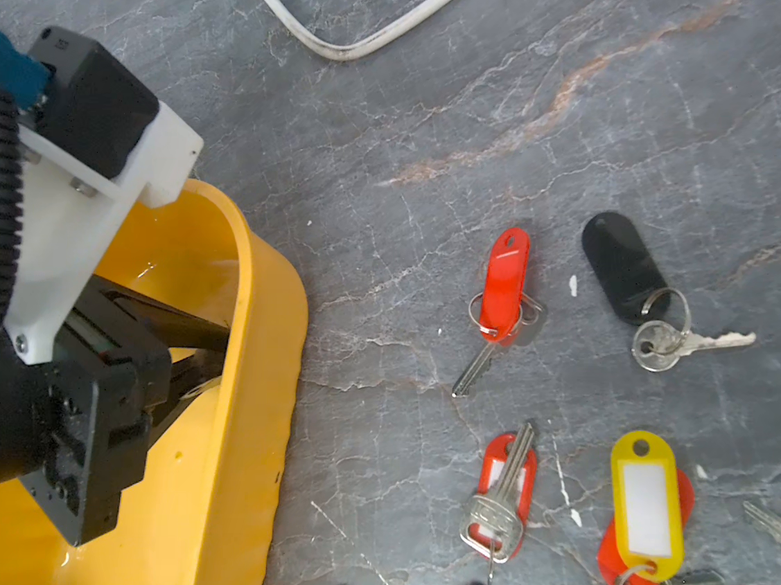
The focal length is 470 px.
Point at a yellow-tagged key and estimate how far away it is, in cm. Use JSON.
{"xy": [651, 543], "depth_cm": 16.7}
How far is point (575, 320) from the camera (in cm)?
20.0
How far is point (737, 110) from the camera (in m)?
0.193
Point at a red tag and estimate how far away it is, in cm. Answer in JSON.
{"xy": [507, 266], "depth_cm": 20.3}
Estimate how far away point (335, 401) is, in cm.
23.4
